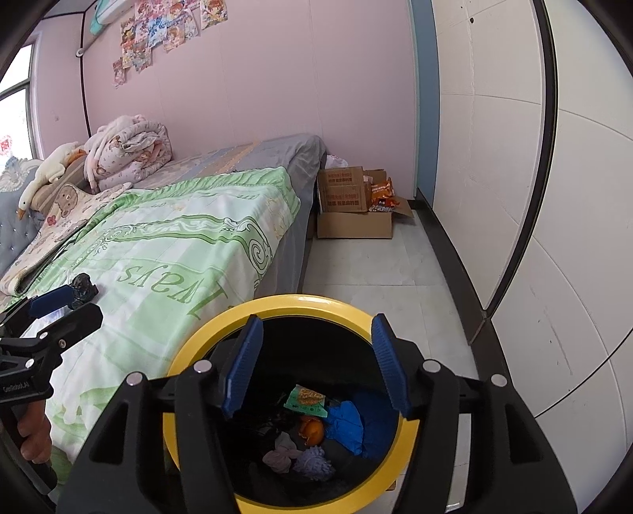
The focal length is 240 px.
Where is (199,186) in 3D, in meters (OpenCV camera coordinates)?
(-0.425, -0.251, 0.774)

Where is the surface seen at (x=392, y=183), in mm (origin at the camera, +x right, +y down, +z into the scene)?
(509, -508, 1573)

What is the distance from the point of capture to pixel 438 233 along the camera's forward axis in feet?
3.79

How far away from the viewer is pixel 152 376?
21.3 centimetres

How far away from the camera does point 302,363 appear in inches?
14.39

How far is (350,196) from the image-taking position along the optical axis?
4.352 ft

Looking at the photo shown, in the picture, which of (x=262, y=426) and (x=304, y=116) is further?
(x=304, y=116)

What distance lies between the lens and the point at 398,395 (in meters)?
0.07

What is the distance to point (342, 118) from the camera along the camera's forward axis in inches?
53.34

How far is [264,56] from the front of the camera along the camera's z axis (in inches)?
44.43

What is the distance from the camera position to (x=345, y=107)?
4.289ft

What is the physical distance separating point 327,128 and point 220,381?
1.60 metres

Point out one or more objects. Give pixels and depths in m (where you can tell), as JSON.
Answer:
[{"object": "blue glove", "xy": [346, 425], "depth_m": 0.344}, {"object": "crumpled tissue", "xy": [282, 454], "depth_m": 0.319}, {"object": "orange peel", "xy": [311, 429], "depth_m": 0.353}, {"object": "green snack wrapper", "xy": [306, 399], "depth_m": 0.390}, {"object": "yellow-rimmed trash bin", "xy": [273, 306], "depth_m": 0.304}, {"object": "pale lilac puff", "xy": [314, 466]}]

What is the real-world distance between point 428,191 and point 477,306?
2.638ft

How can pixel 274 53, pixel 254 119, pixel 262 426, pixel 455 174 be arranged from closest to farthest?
pixel 262 426 → pixel 455 174 → pixel 274 53 → pixel 254 119

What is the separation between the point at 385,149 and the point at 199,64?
1457 mm

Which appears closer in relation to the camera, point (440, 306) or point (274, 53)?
point (440, 306)

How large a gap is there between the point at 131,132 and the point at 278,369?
67.18 inches
